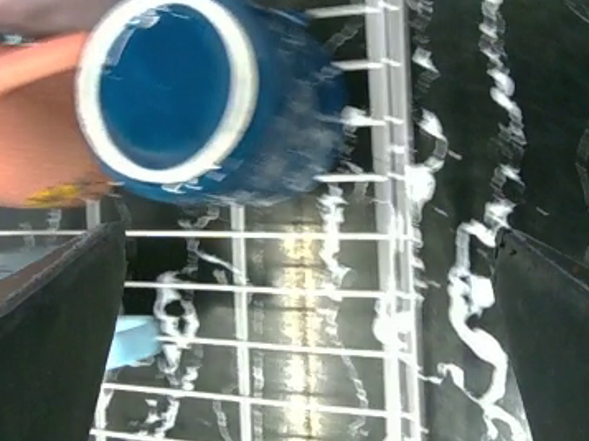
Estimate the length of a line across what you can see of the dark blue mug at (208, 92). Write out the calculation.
Physical span ≈ 11.2 cm
Edge pixels: (79, 120), (336, 66)
Span in pixels = sqrt((336 - 79)^2 + (120 - 66)^2) = 263 px
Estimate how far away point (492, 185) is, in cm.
32.0
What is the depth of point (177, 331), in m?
0.373
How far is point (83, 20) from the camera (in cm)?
29.8
